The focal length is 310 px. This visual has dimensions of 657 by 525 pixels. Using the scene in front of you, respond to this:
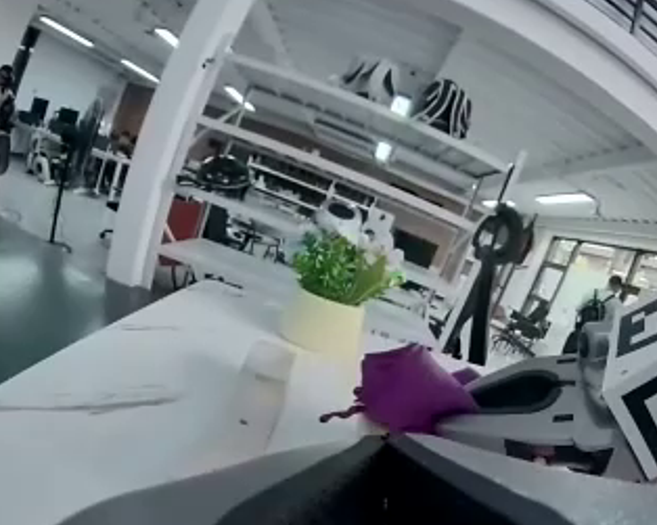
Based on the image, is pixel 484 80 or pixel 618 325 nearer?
pixel 618 325

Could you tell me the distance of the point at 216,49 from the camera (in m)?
1.76

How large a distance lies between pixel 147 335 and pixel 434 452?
1.170 feet

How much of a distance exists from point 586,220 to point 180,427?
212.27 inches

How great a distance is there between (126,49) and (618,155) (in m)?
6.74

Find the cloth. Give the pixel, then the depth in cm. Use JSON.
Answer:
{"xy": [411, 387], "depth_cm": 21.6}

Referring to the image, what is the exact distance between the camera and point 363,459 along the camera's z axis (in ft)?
0.30

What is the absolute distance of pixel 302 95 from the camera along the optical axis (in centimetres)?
206.2

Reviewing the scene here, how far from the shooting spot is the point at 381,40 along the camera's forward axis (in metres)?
2.66

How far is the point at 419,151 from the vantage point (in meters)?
2.20

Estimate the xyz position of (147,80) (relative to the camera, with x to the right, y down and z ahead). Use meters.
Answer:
(-2.859, -2.776, 4.329)

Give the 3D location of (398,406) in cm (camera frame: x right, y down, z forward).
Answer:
(5.0, 10.8, 21.6)

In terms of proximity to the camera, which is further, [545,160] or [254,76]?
[545,160]

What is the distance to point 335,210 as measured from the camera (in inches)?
77.93

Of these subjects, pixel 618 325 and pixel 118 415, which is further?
pixel 118 415

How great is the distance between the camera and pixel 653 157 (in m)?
1.79

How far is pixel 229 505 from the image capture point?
0.06 meters

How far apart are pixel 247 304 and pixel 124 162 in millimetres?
4991
